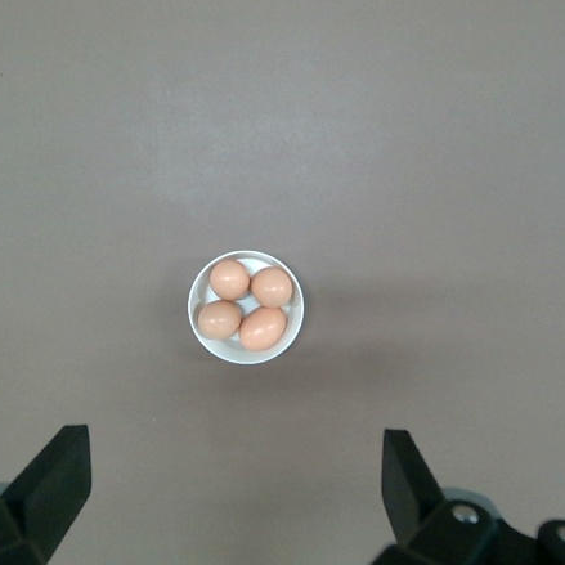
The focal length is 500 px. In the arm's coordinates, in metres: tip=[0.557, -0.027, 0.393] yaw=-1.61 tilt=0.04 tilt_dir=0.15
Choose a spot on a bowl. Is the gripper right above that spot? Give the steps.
Bowl: at (225, 351)
Going straight down, the gripper lands at: (262, 291)
Error right in the image: about -0.040 m
Error up in the image: about -0.068 m
Image right, in the arm's axes = (cos(yaw), sin(yaw)) = (cos(-1.61), sin(-1.61)) = (-0.039, -0.999)
Image up, in the arm's axes = (-sin(yaw), cos(yaw)) = (0.999, -0.039)
Move = error right * image right + error up * image up = -0.040 * (-0.039, -0.999) + (-0.068) * (0.999, -0.039) = (-0.066, 0.043) m
Goal = tip + move = (0.557, -0.027) + (-0.066, 0.043) = (0.491, 0.016) m
Distance to move = sqrt((-0.066)^2 + 0.043^2) = 0.079 m
Lined up (within 0.02 m)? 0.079 >= 0.02, so no
